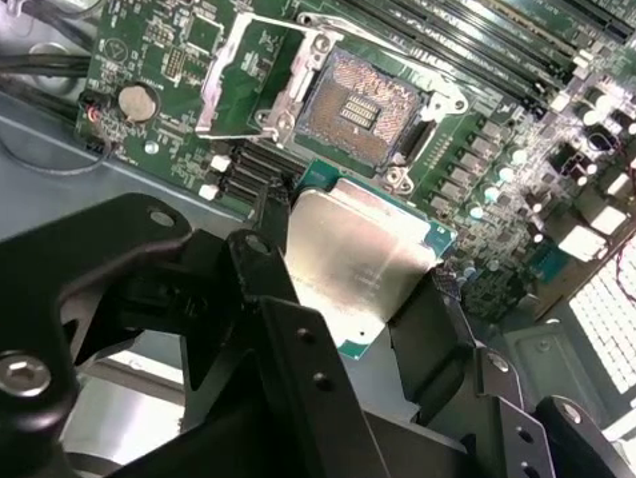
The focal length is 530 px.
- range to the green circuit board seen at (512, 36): 26.8 cm
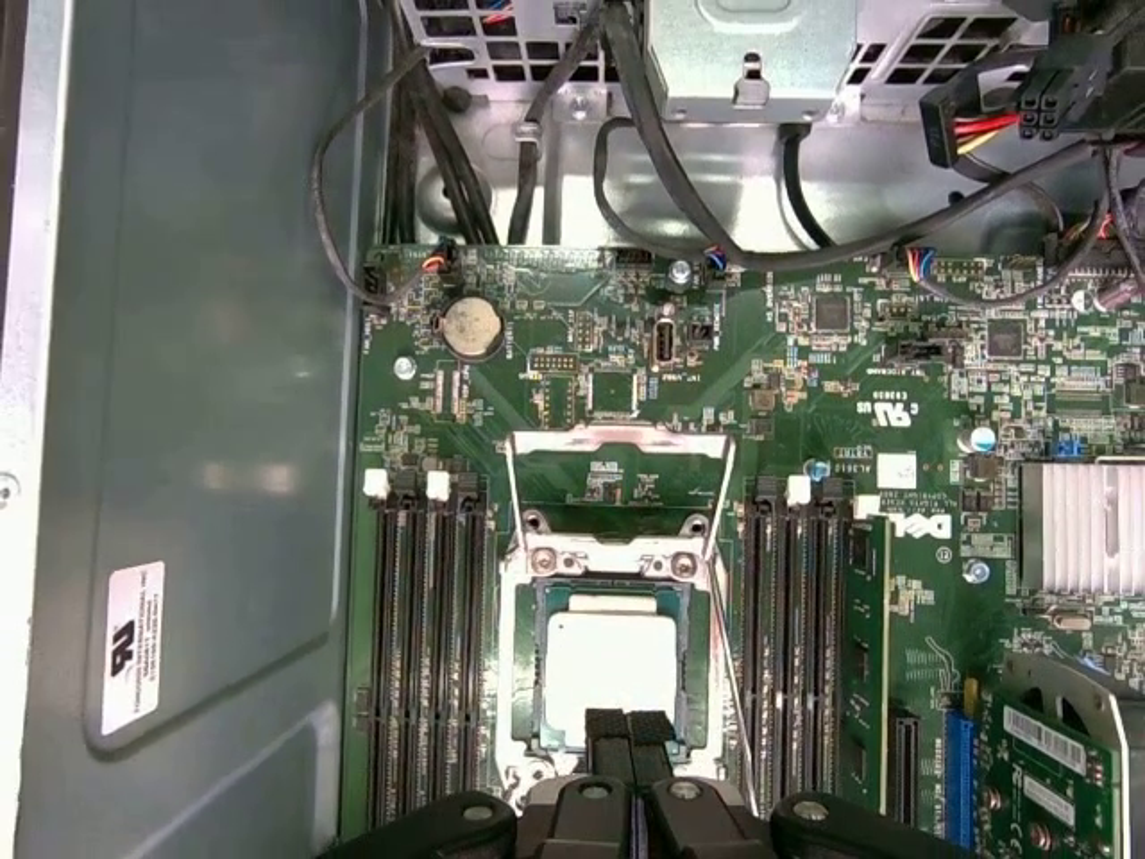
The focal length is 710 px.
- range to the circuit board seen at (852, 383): 24.0 cm
